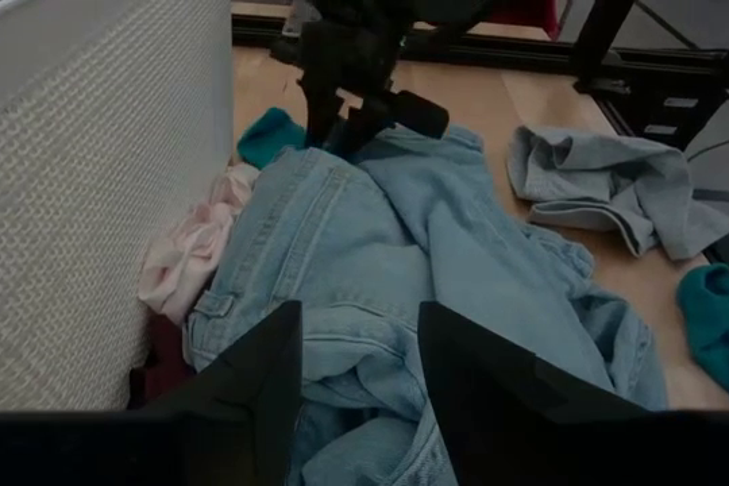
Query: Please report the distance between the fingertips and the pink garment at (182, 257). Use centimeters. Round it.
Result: 18 centimeters.
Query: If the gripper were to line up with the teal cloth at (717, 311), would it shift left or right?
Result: Right.
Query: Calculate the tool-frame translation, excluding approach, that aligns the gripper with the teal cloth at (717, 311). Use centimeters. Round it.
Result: 28 centimeters right, 10 centimeters down.
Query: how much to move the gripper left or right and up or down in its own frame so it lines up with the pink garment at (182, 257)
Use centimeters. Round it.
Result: 10 centimeters left, 4 centimeters down.
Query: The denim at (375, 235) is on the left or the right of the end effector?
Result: Right.
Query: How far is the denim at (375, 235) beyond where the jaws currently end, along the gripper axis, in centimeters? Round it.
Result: 18 centimeters.
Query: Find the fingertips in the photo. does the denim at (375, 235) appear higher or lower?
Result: Higher.
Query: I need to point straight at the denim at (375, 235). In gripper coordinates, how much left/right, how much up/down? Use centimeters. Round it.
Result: 2 centimeters right, 4 centimeters down.
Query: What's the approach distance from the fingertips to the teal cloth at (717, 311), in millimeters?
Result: 186 millimeters.
